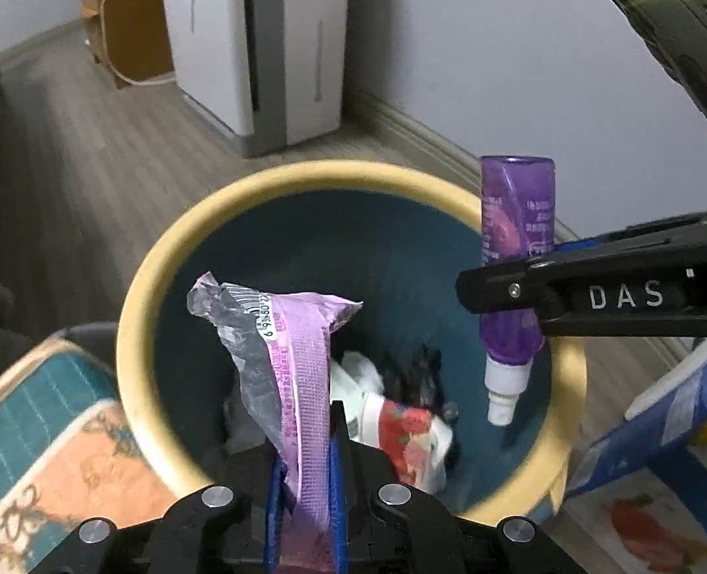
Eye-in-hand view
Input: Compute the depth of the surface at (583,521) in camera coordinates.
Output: 36 centimetres.
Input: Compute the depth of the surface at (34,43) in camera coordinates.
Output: 159 centimetres.
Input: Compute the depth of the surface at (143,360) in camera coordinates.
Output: 18 centimetres.
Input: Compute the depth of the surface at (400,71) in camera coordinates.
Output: 69 centimetres.
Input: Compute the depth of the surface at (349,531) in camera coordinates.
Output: 7 centimetres.
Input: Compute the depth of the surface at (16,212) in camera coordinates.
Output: 61 centimetres.
